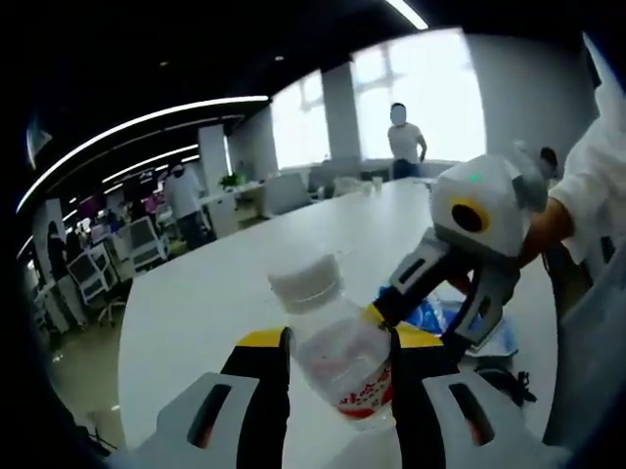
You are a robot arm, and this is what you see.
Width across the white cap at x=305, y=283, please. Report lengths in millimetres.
22 millimeters.
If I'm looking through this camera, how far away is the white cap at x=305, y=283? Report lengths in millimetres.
88 millimeters.
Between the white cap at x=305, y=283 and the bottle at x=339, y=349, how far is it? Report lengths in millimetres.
36 millimeters.
